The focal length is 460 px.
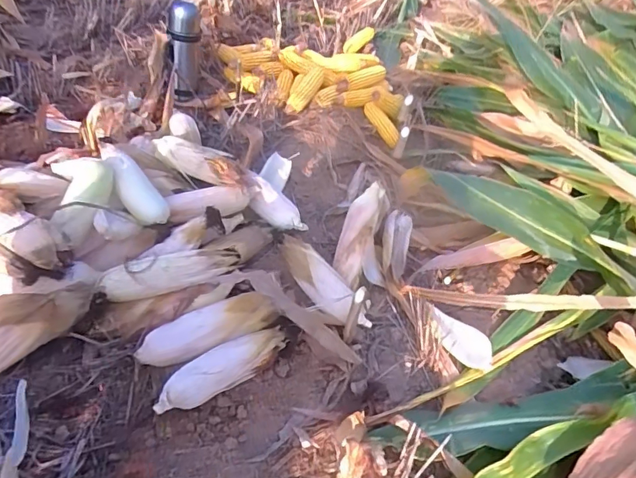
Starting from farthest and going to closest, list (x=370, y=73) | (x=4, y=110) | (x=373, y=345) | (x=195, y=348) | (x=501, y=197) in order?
1. (x=370, y=73)
2. (x=4, y=110)
3. (x=501, y=197)
4. (x=373, y=345)
5. (x=195, y=348)

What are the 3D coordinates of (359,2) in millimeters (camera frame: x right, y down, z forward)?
(193, -1091, 2109)

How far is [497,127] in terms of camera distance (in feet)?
4.651

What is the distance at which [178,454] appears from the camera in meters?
0.677

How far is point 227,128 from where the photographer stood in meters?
1.227

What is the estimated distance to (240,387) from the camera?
0.769 metres

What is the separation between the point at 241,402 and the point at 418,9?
7.549 ft

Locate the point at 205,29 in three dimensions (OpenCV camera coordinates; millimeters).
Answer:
(-399, -740, 1613)

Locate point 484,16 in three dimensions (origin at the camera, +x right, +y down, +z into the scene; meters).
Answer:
(0.678, -0.903, 1.856)

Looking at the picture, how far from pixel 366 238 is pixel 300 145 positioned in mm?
443

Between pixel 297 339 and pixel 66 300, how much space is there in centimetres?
40.0

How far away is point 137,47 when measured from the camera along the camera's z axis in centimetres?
179.1

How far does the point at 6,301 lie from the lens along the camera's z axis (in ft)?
2.266

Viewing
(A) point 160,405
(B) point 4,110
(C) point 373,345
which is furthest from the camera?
(B) point 4,110

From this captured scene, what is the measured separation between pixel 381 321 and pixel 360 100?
2.800 ft

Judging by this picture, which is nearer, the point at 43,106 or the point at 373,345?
the point at 373,345

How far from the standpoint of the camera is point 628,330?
2.174 feet

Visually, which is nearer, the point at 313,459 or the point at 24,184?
the point at 313,459

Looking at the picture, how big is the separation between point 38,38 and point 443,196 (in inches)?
62.98

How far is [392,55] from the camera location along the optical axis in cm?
200.7

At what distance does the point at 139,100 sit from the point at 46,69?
388mm

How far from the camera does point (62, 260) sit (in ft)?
2.306
